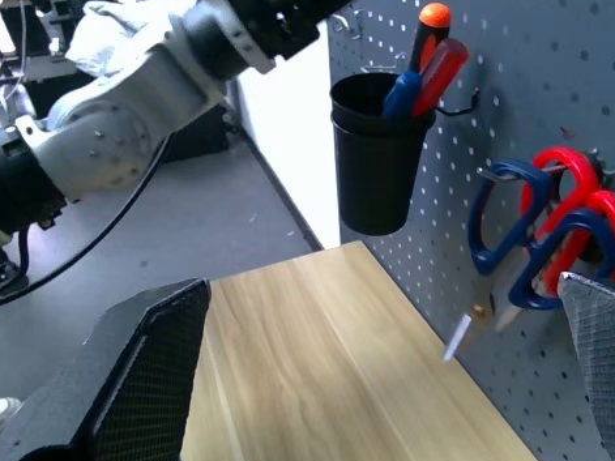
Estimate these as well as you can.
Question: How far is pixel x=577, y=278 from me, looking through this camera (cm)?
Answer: Approx. 9.7 cm.

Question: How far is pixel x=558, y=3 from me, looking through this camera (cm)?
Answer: Approx. 29.1 cm.

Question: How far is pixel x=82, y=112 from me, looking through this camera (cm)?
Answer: Approx. 29.6 cm.

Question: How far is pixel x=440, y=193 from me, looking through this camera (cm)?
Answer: Approx. 48.4 cm.

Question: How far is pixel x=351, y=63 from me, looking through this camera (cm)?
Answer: Approx. 62.6 cm.

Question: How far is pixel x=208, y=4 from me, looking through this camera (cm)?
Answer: Approx. 28.2 cm.

